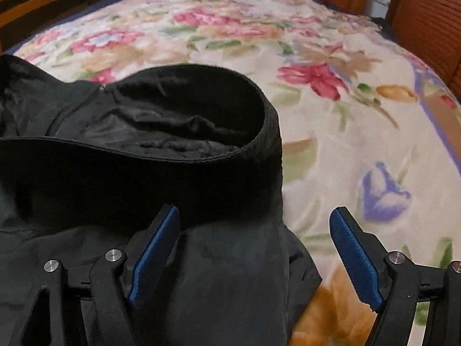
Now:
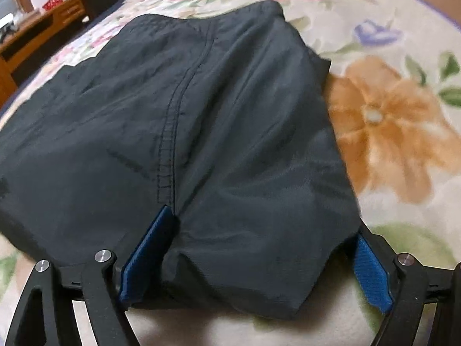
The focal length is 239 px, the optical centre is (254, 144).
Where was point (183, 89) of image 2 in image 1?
hidden
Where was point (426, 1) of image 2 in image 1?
[448, 142]
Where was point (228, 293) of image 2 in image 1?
out of view
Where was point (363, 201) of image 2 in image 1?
out of view
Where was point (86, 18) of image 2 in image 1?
out of view
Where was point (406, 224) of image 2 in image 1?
out of view
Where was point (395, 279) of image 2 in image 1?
on the gripper
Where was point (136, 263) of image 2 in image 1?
on the gripper
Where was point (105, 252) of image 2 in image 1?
on the gripper
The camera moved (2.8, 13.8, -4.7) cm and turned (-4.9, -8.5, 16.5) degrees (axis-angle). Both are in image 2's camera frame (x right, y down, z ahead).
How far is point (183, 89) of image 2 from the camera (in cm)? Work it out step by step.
In image 1: hidden, so can't triangulate
Depth ~ 17.6 cm
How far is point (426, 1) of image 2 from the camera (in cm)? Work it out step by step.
In image 1: (448, 142)
Lens distortion: too large to triangulate
Depth ~ 29.1 cm
